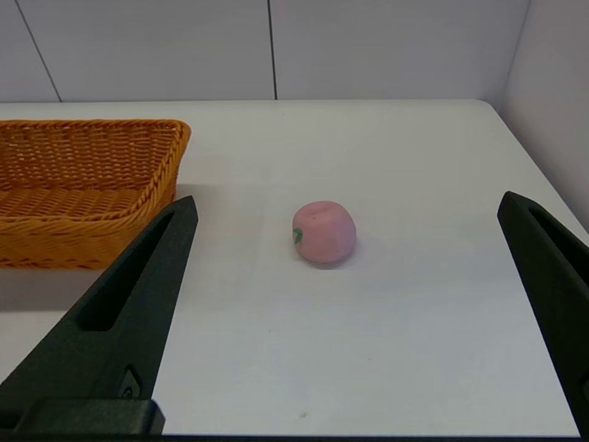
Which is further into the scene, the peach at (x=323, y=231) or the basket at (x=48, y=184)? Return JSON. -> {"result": "basket"}
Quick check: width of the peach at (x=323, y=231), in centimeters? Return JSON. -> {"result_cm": 6.2}
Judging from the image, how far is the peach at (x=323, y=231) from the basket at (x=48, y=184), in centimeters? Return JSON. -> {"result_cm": 36.8}
